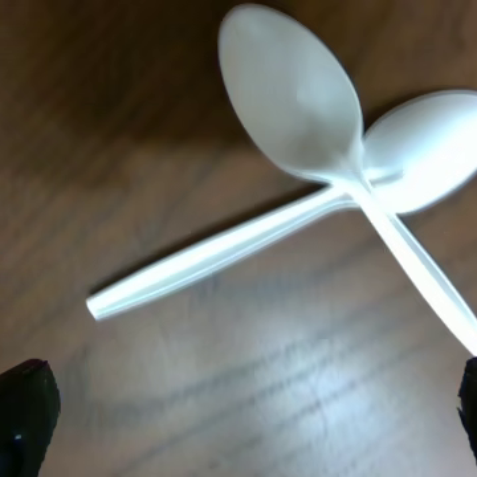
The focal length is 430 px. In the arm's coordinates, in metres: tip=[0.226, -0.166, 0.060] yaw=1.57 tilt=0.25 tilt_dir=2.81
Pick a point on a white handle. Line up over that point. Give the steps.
White handle: at (220, 251)
Going straight down, the gripper lands at: (235, 289)
Error right in the image ~ -0.005 m
Error up in the image ~ 0.015 m
Image right, in the arm's axes = (cos(yaw), sin(yaw)) = (cos(1.57), sin(1.57)) = (0.001, 1.000)
Image up, in the arm's axes = (-sin(yaw), cos(yaw)) = (-1.000, 0.001)
Move = error right * image right + error up * image up = -0.005 * (0.001, 1.000) + 0.015 * (-1.000, 0.001) = (-0.015, -0.005) m
Target = tip + move = (0.226, -0.166) + (-0.015, -0.005) = (0.211, -0.171) m
Length of the move = sqrt((-0.015)**2 + (-0.005)**2) = 0.016 m
Already lined up (within 0.02 m)? 0.016 < 0.02, so yes
